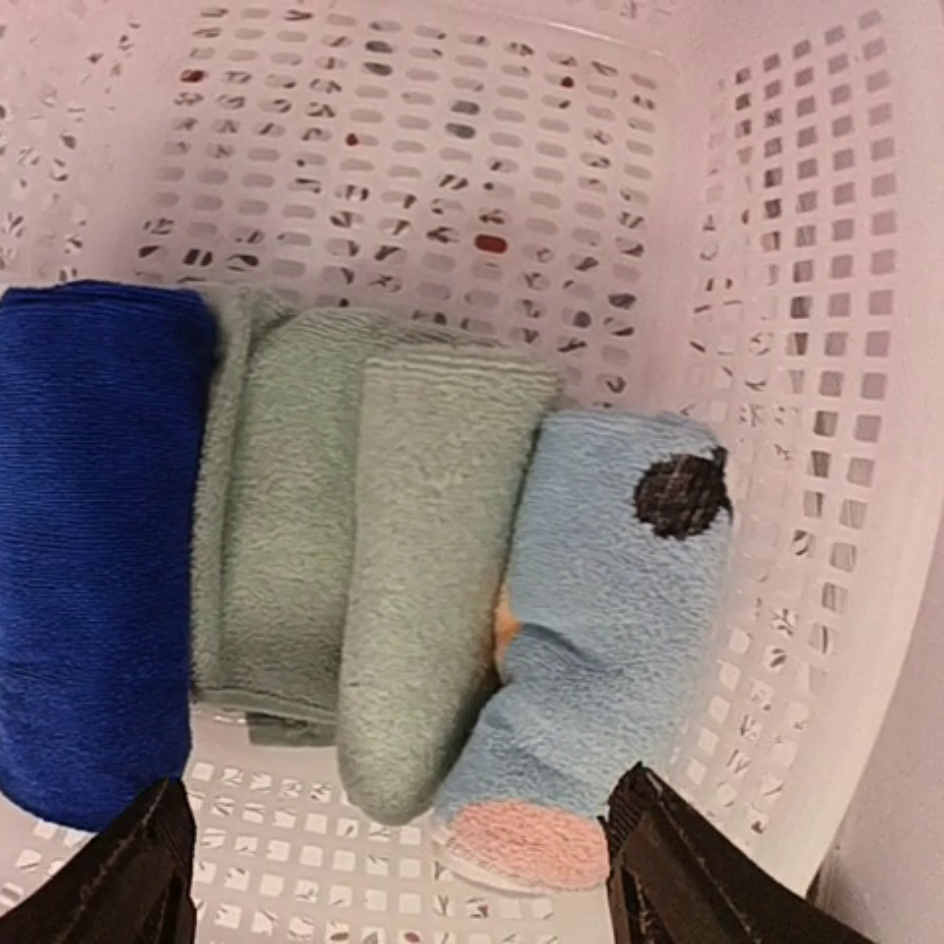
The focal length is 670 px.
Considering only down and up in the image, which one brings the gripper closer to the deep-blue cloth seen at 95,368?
up
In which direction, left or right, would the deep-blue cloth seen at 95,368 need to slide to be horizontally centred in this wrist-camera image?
right
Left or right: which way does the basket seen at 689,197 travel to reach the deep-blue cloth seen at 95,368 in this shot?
left
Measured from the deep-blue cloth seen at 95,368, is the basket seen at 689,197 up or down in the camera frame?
up
